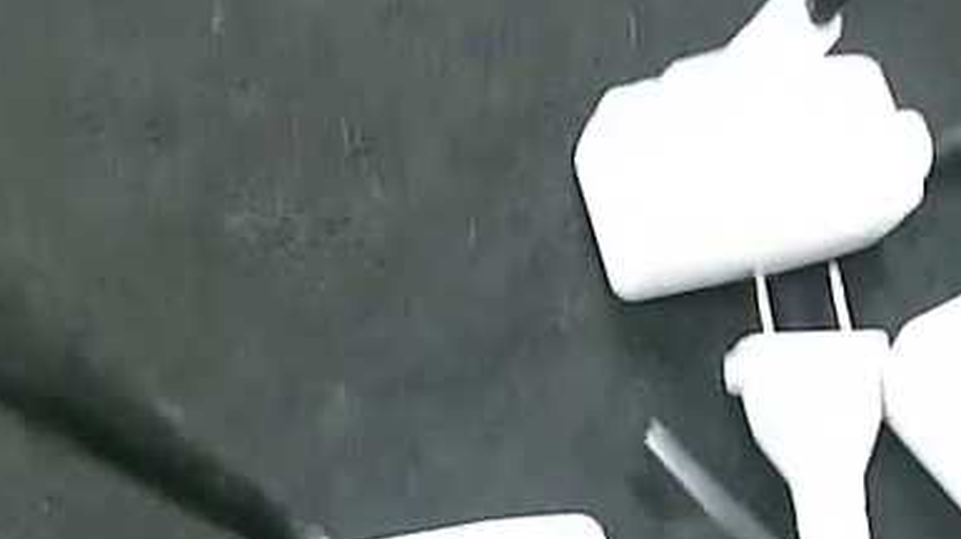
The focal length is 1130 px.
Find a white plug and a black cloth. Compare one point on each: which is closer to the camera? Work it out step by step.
White plug: at (770, 155), depth: about 17.6 cm
Black cloth: at (255, 93), depth: about 19.9 cm
Compare the depths: 17.6 < 19.9
Answer: white plug
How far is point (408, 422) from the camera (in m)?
0.19
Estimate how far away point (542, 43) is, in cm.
20.3
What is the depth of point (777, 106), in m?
0.18
